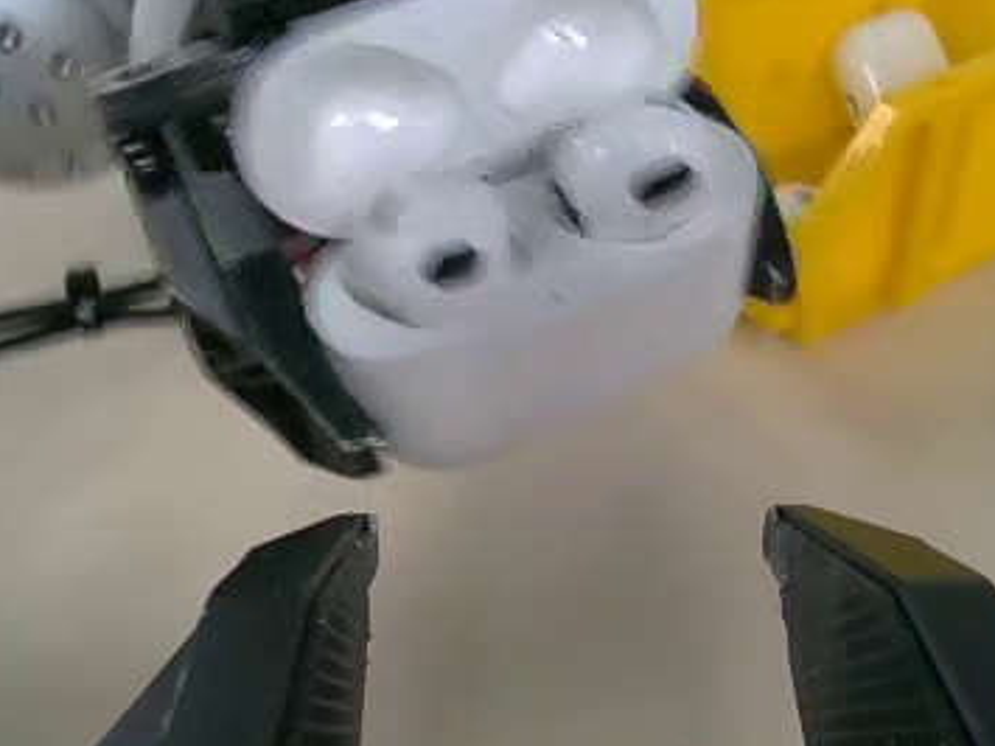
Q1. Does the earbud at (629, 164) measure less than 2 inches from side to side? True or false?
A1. true

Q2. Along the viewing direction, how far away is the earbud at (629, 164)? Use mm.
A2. 129

